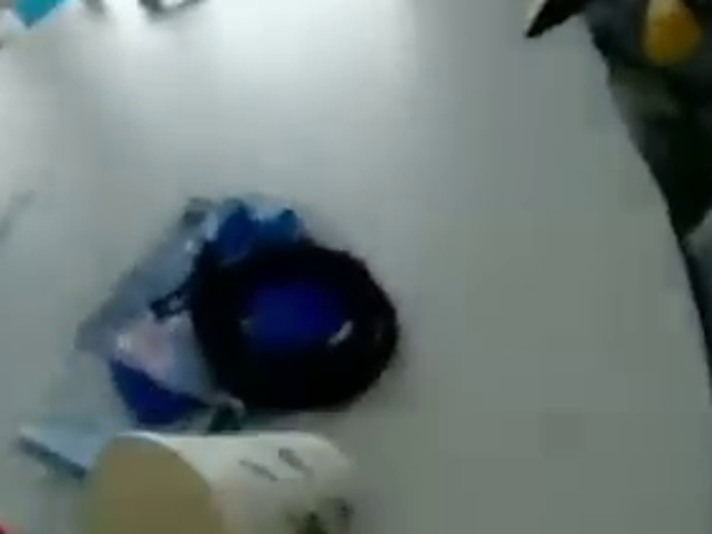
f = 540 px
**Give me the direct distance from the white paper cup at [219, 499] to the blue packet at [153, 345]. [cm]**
about 16.8 centimeters

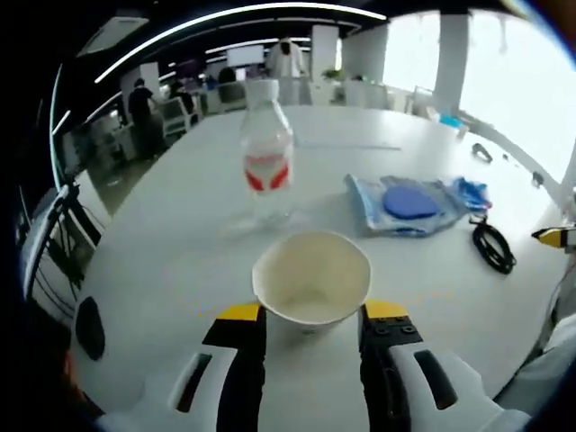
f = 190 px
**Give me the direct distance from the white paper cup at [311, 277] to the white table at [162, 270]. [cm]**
about 20.0 centimeters

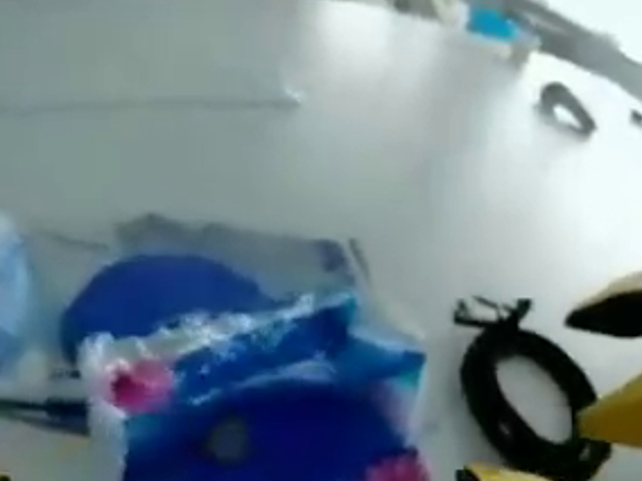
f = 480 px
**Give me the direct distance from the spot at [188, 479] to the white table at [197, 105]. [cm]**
about 35.1 centimeters

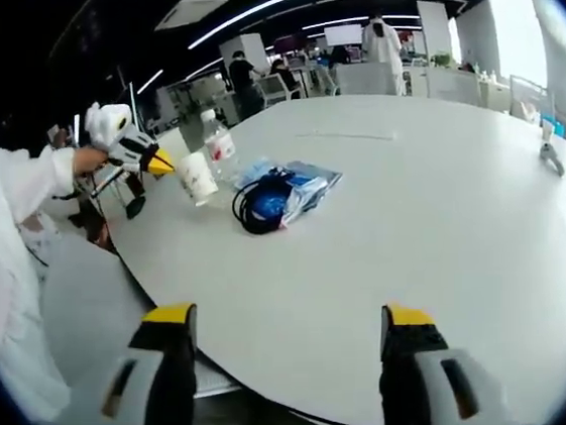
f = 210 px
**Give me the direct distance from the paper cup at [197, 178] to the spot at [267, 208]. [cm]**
about 13.7 centimeters

